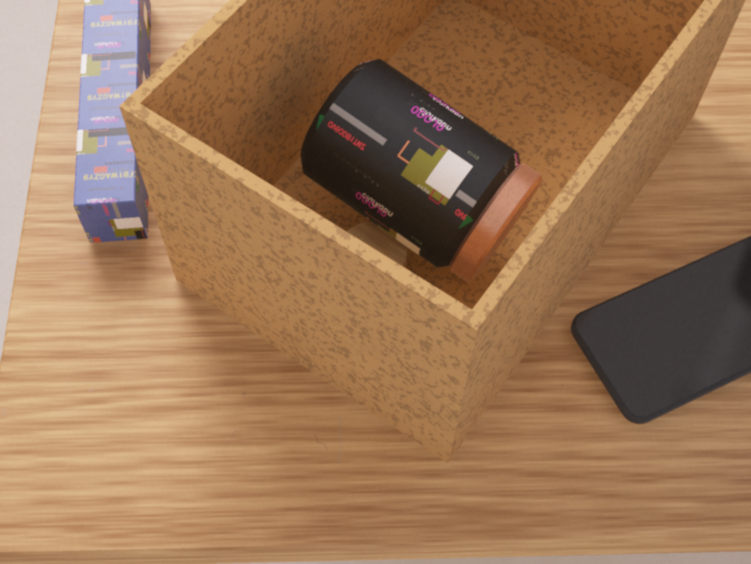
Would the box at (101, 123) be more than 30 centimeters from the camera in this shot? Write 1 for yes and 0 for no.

1

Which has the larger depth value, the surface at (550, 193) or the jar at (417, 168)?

The surface at (550, 193) is more distant.

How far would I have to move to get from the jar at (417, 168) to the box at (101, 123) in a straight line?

21.3 centimeters or so.

